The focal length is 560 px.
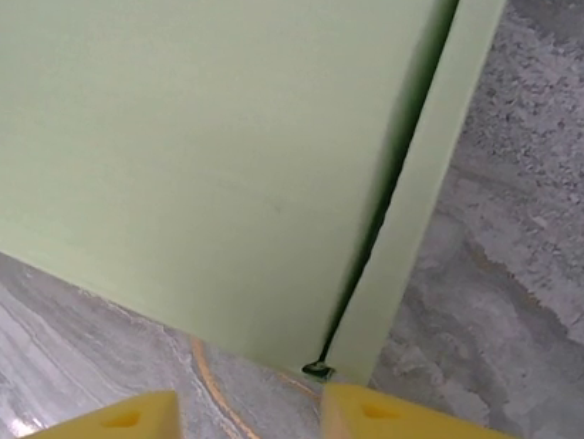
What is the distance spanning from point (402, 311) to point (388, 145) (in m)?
0.05

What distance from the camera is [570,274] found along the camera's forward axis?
0.441 feet

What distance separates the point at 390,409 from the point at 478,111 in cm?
8.8

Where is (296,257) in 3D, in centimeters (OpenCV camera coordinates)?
(0.1, 0.7, 10.3)

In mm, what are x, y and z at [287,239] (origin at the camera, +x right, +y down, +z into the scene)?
(-1, 4, 104)

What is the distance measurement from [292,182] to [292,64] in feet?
0.08

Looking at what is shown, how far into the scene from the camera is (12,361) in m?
0.16

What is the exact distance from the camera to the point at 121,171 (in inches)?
4.39

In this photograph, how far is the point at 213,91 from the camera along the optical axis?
11.0cm

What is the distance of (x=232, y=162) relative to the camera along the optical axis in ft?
0.35

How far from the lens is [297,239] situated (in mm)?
103

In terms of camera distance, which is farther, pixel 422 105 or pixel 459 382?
pixel 459 382

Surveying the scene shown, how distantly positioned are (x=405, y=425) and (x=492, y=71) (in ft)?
0.33

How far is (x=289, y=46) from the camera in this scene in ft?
0.35

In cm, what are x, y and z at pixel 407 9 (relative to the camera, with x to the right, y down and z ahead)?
(2.2, -4.0, 10.5)

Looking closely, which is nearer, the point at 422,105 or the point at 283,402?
the point at 422,105

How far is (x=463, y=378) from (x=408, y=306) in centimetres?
2.1

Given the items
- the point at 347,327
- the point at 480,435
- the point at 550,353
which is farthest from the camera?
the point at 550,353

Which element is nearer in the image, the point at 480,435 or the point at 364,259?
the point at 480,435

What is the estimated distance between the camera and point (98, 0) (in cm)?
11.7

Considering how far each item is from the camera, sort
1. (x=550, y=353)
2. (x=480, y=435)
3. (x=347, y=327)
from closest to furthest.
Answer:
1. (x=480, y=435)
2. (x=347, y=327)
3. (x=550, y=353)

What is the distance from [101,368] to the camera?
0.498 feet

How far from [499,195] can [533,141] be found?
0.051 ft
